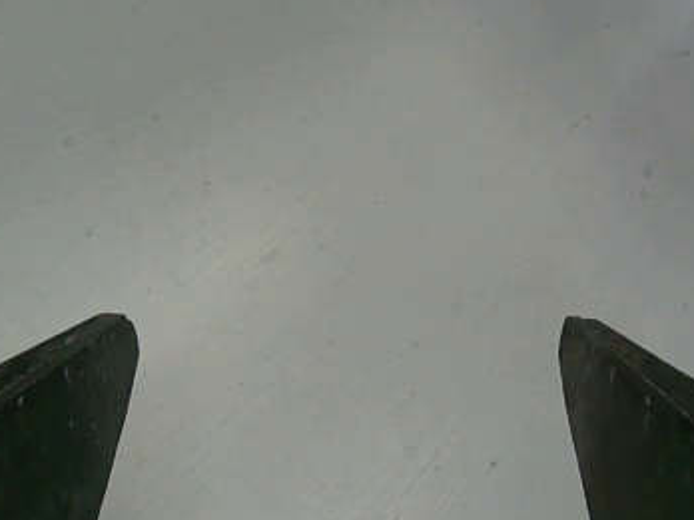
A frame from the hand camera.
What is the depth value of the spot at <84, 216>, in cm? 33.8 cm
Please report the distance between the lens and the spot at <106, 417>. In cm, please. 14.0 cm
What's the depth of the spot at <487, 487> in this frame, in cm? 35.6 cm
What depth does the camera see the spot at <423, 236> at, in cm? 38.9 cm
